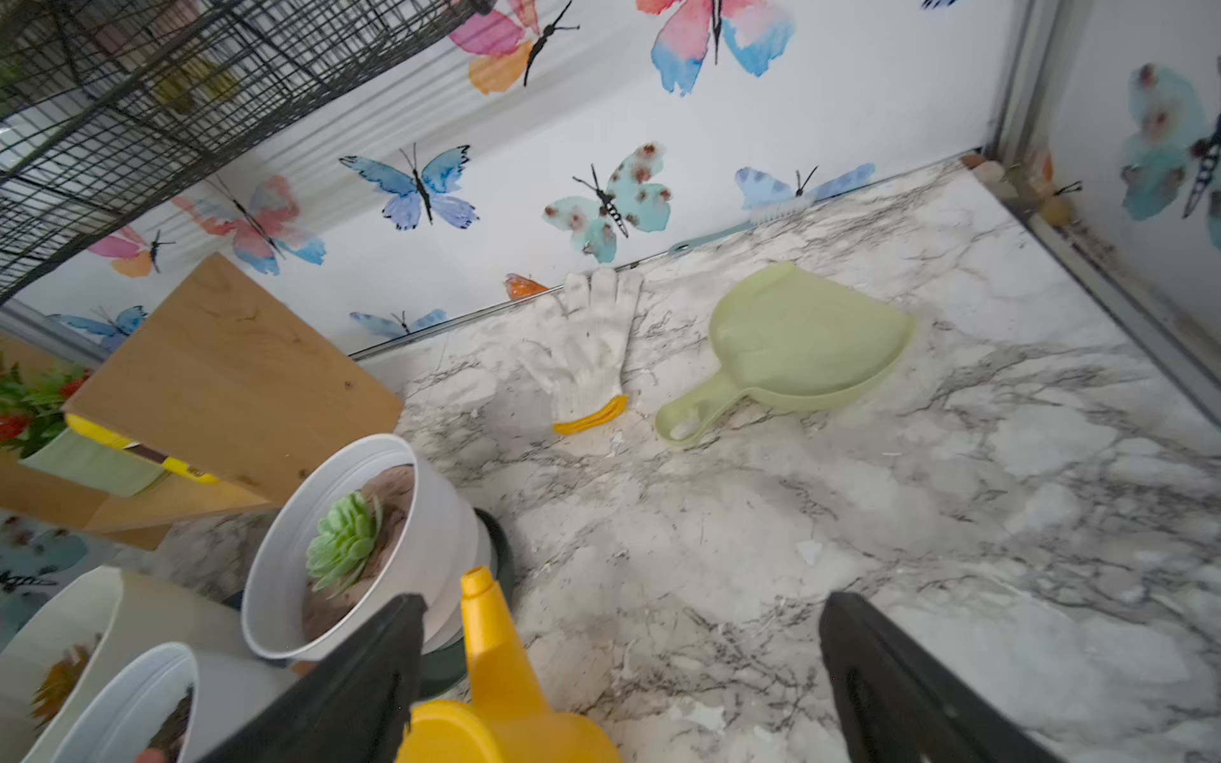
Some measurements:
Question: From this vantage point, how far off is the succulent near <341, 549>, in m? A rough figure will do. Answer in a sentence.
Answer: The depth of the succulent near <341, 549> is 0.26m.

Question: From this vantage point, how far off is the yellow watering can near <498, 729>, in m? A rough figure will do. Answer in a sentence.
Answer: The depth of the yellow watering can near <498, 729> is 0.17m.

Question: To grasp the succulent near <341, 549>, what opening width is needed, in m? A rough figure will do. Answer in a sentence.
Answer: To fit around the succulent near <341, 549>, the fingers should spread 0.04m.

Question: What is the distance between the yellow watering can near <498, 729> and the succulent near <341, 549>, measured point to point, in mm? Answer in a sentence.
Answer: The Euclidean distance from the yellow watering can near <498, 729> to the succulent near <341, 549> measures 150mm.

